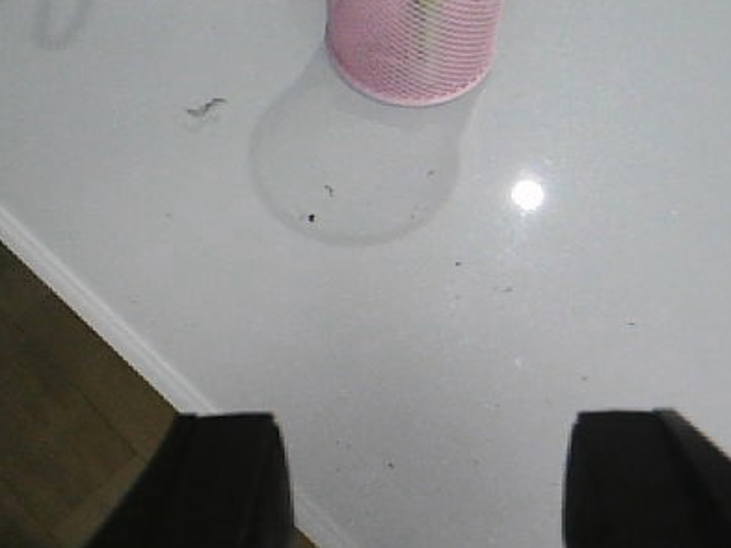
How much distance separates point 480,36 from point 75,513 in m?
0.934

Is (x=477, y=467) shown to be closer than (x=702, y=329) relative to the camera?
Yes

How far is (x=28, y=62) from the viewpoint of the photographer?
426mm

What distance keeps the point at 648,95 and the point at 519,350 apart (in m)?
0.147

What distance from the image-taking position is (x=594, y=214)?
39.5 centimetres

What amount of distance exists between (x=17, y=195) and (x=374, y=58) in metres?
0.162

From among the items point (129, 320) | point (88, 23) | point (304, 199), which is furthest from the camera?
point (88, 23)

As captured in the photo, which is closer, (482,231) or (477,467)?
(477,467)

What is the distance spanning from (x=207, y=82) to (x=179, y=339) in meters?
0.127

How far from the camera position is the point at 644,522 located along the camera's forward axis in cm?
9.1

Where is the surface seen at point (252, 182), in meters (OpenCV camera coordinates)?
(-0.049, -0.040, 0.399)

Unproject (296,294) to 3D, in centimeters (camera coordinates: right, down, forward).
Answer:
(-2.8, 0.8, 37.6)

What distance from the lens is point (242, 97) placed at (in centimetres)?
41.9

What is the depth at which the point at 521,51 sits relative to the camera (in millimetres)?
435

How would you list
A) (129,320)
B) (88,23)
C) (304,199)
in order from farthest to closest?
(88,23) → (304,199) → (129,320)

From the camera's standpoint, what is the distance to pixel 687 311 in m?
0.376

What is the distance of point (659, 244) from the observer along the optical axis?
0.389 metres

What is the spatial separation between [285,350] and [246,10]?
0.178m

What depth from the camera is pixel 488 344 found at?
1.206 feet

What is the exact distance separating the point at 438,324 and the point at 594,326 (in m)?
0.064

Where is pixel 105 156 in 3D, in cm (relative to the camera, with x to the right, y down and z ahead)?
(-11.3, -5.1, 40.4)

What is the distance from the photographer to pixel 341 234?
38.8 centimetres

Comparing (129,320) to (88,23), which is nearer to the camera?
(129,320)
